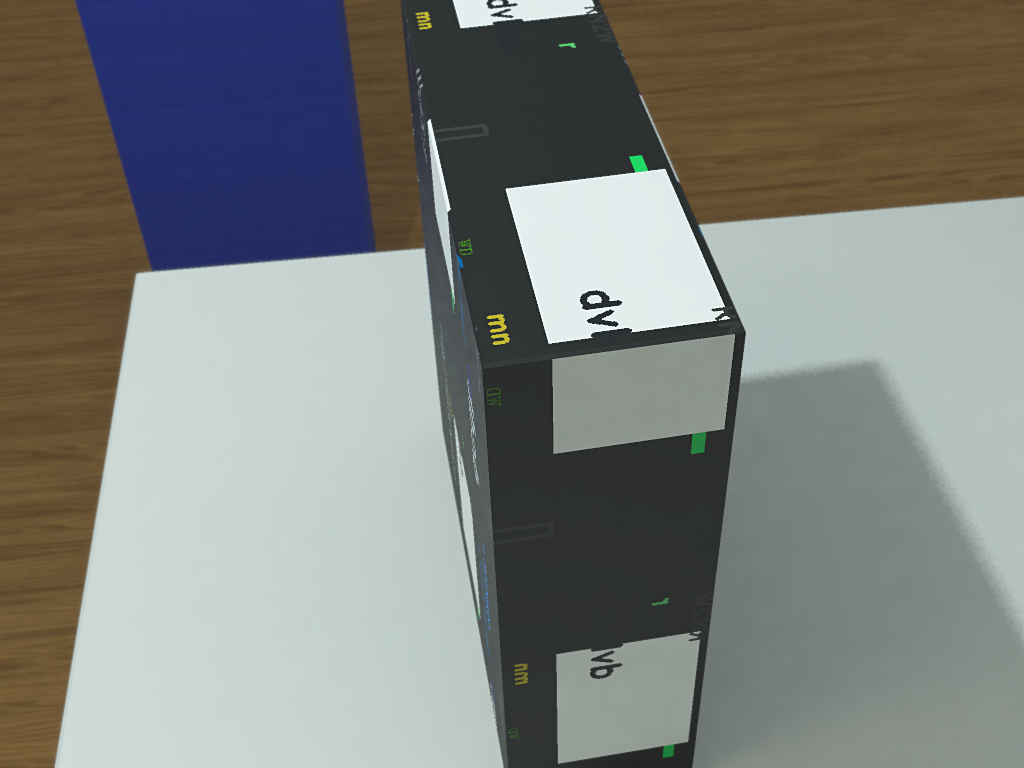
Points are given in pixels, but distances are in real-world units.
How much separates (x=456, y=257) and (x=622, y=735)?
16.5 centimetres

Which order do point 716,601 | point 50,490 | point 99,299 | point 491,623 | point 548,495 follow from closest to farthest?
point 548,495 < point 491,623 < point 716,601 < point 50,490 < point 99,299

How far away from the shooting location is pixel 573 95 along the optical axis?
0.358 metres

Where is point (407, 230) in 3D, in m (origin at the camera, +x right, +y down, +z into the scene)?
(-0.163, -0.239, 2.069)

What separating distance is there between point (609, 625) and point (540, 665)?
2.3cm

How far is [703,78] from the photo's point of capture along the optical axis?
2.358 meters

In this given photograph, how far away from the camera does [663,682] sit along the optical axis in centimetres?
38.1

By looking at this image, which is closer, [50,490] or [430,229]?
[430,229]

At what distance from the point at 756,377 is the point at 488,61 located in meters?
0.226

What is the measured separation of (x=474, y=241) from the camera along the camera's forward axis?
1.030 feet

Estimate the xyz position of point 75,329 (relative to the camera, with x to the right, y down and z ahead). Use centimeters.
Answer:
(-63.4, -7.9, 192.6)

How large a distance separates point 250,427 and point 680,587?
0.800ft

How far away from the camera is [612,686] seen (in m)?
0.378

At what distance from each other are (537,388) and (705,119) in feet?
6.730

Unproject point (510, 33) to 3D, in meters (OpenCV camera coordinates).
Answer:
(0.000, -0.101, 0.383)

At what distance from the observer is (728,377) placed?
29.8cm

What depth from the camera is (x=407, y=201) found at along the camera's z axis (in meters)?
2.123

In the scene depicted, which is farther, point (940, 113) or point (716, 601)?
point (940, 113)

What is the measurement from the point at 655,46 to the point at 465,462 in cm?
216.0

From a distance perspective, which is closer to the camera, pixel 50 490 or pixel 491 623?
pixel 491 623

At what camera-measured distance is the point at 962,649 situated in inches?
17.80

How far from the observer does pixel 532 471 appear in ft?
1.014

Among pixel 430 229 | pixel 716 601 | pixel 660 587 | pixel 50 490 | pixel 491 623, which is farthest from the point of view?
pixel 50 490
